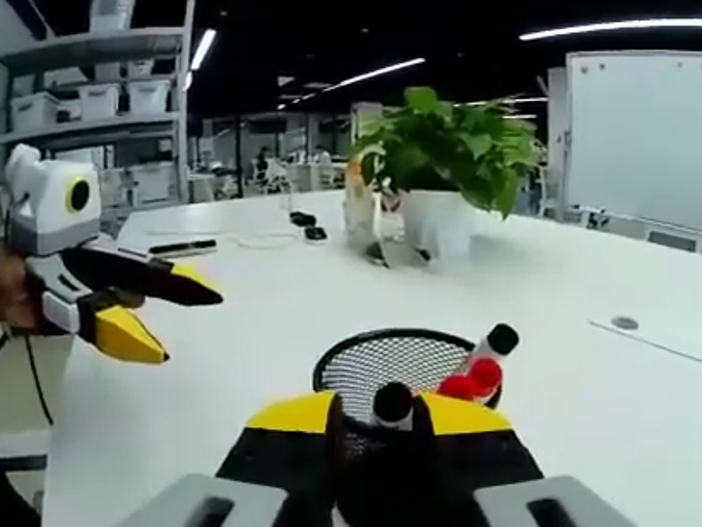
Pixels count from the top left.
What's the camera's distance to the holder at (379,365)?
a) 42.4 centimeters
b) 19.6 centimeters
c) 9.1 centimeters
b
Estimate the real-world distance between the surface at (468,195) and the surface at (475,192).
1.5 centimeters
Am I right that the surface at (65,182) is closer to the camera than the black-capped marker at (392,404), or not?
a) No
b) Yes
a
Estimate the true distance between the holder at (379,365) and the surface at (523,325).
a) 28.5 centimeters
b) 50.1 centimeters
a
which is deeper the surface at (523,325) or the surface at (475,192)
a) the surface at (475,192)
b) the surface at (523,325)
a
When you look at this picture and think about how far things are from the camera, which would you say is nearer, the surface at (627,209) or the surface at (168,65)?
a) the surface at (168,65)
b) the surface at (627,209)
b
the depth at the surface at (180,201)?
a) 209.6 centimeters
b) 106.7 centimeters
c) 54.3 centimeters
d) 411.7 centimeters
a
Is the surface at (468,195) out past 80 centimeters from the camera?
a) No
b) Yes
a
